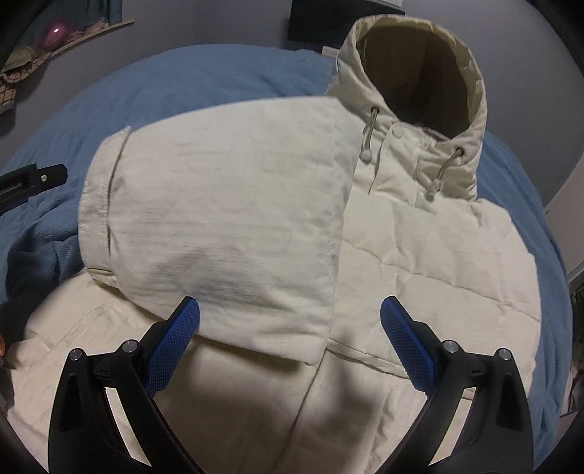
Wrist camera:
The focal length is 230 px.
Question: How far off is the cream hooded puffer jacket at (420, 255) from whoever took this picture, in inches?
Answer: 7.3 inches.

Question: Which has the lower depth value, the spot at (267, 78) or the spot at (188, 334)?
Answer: The spot at (188, 334).

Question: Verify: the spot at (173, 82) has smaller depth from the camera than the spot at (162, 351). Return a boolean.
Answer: False

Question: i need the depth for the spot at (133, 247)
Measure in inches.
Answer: 3.9 inches.

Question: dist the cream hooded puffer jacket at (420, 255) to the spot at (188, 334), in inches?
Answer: 7.7 inches.

